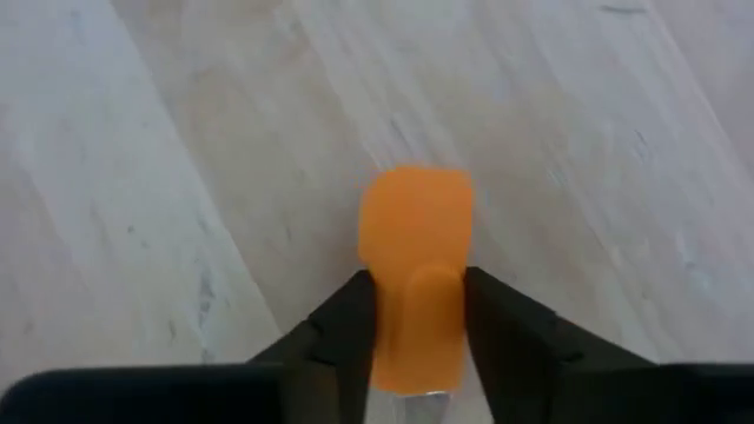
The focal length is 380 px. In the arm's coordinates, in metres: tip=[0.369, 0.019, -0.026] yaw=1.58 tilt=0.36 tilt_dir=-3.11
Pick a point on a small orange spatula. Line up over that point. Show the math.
Small orange spatula: at (415, 237)
Where the gripper would land: (415, 282)
Offset right in the image ≈ -0.001 m
Offset up in the image ≈ 0.014 m
Image right, in the arm's axes = (cos(yaw), sin(yaw)) = (cos(1.58), sin(1.58)) = (-0.009, 1.000)
Image up, in the arm's axes = (-sin(yaw), cos(yaw)) = (-1.000, -0.009)
Move = offset right · image right + offset up · image up = -0.001 · (-0.009, 1.000) + 0.014 · (-1.000, -0.009) = (-0.014, -0.001) m
Goal = tip + move = (0.369, 0.019) + (-0.014, -0.001) = (0.355, 0.018) m
Length of the move = √((-0.014)² + (-0.001)²) = 0.014 m
Lined up before the move (within 0.02 m)? 0.014 < 0.02, so yes
